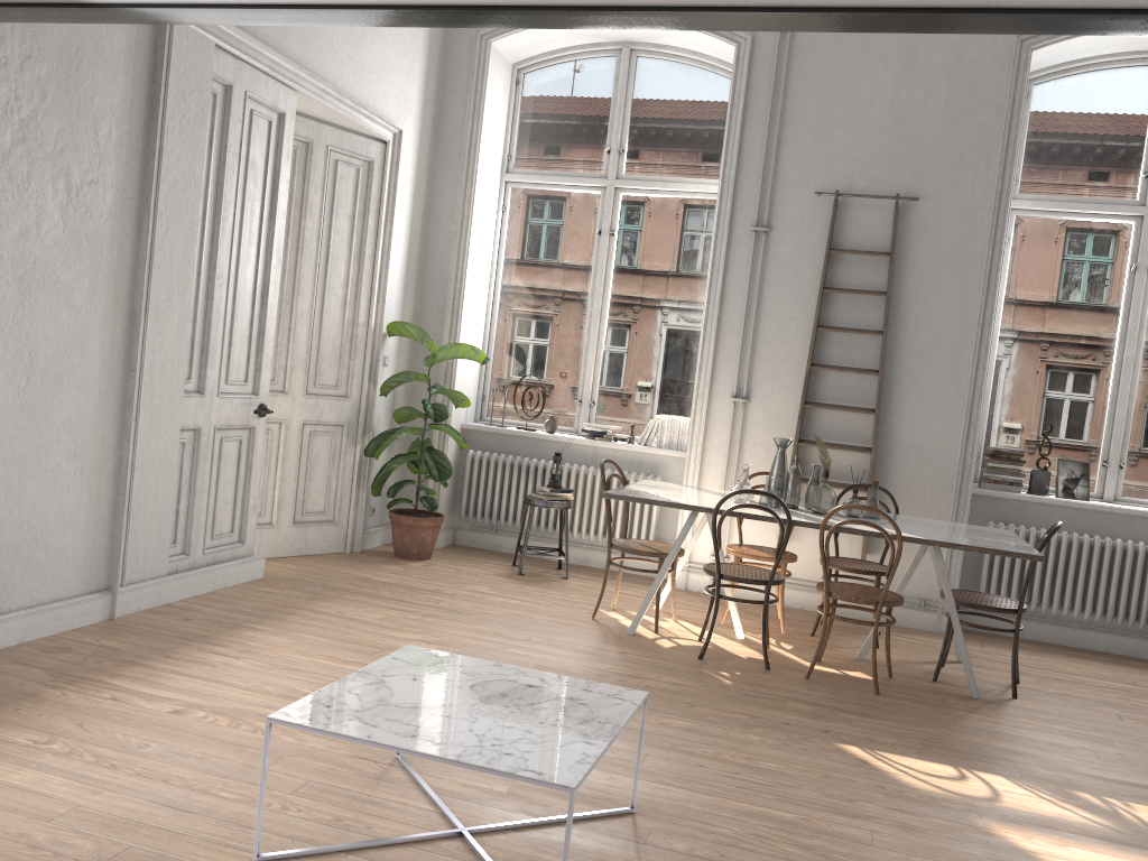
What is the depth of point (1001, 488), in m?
6.641
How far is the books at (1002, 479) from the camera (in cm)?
665.7
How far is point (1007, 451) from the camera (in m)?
6.653
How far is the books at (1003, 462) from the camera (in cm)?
665.8
